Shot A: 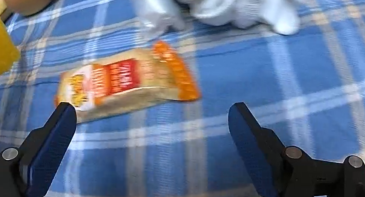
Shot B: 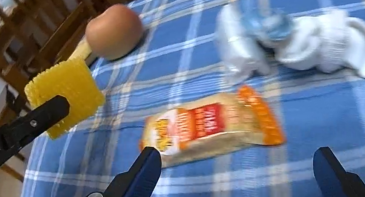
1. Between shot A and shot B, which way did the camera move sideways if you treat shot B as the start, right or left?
Right
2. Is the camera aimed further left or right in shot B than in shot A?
Left
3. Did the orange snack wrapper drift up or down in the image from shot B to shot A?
Up
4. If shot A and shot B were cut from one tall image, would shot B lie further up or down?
Up
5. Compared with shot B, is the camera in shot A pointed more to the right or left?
Right
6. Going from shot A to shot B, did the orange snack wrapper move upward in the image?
No
